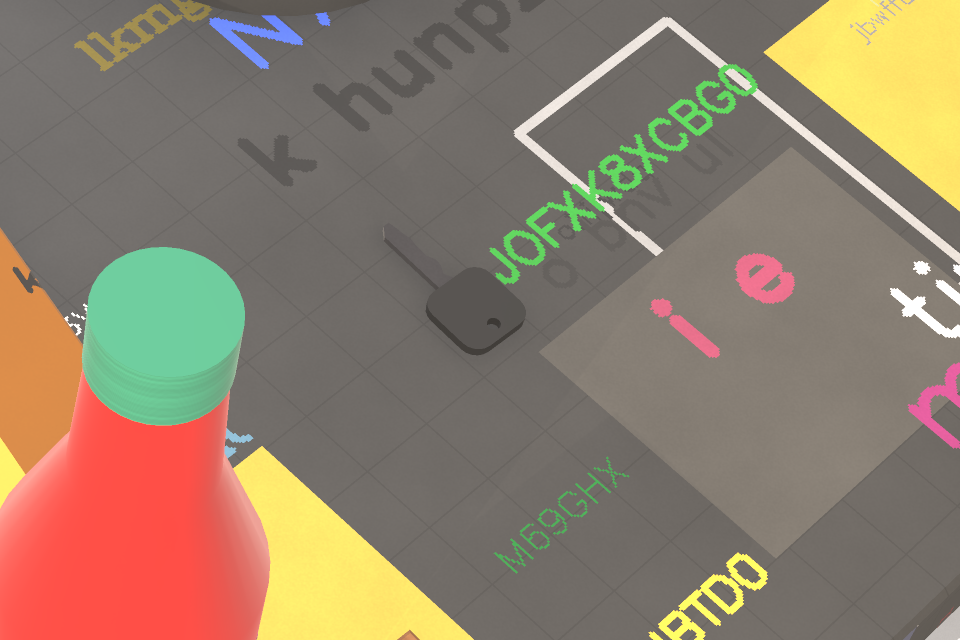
> For this image, is the camera closer to the spot at (x=207, y=631) or not, when compared with the key at pixel (x=462, y=299)? Return a boolean.
true
> Tell me if the spot at (x=601, y=241) is farther away than the spot at (x=1, y=535). Return a boolean.
true
> Who's farther from the camera here, the spot at (x=77, y=611) or the spot at (x=275, y=588)?
The spot at (x=275, y=588) is more distant.
> Check: the spot at (x=2, y=498) nearer than 300 millimetres to camera? Return a boolean.
false
> What's the range from the camera to the spot at (x=4, y=229)?
Its depth is about 907 millimetres.
> Give an estimate of the distance between the spot at (x=601, y=241) and the key at pixel (x=462, y=299).
Roughly 49 millimetres.
> how far apart the spot at (x=1, y=535) and the spot at (x=207, y=631)
About 48 millimetres, straight-line.
